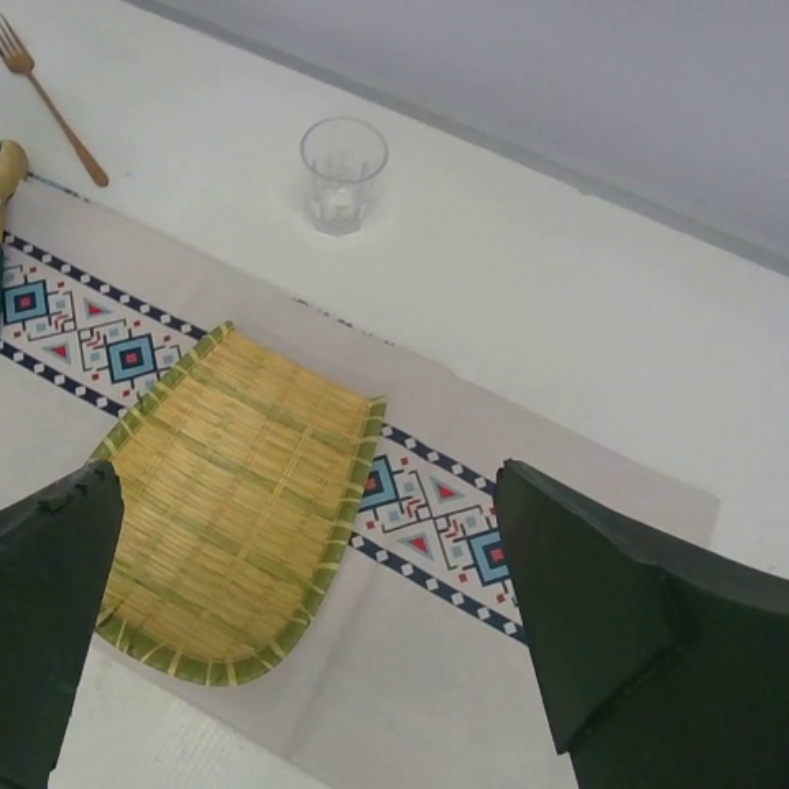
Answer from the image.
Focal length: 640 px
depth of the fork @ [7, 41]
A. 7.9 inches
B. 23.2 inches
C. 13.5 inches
B

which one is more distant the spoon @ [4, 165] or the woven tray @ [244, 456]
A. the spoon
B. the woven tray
A

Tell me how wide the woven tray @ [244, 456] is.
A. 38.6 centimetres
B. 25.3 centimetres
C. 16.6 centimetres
C

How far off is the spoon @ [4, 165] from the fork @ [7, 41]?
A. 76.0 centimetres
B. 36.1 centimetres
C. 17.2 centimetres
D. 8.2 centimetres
C

